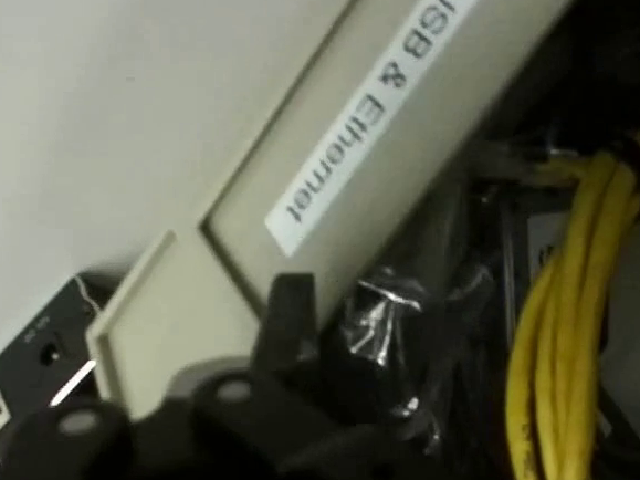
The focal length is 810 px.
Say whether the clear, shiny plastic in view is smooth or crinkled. The clear plastic is crinkled.
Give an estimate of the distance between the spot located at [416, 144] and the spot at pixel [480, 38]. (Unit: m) 0.026
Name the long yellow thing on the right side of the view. A bundled cable
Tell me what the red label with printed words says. The label is white; it reads "USB & Ethernet".
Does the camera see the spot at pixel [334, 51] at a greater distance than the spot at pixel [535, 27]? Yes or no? Yes
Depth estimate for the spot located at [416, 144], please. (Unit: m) 0.173
